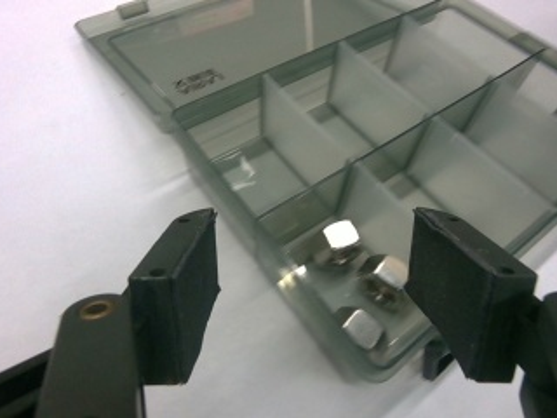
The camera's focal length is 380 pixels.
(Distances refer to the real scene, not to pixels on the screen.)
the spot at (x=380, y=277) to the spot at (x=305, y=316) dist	3.5 centimeters
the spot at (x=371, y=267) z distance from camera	15.4 centimeters
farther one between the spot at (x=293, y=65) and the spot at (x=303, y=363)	The spot at (x=293, y=65)
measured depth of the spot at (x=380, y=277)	14.9 centimeters
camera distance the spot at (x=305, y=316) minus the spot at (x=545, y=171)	-3.1 centimeters
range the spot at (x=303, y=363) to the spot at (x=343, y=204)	7.1 centimeters
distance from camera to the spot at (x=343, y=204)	17.4 centimeters
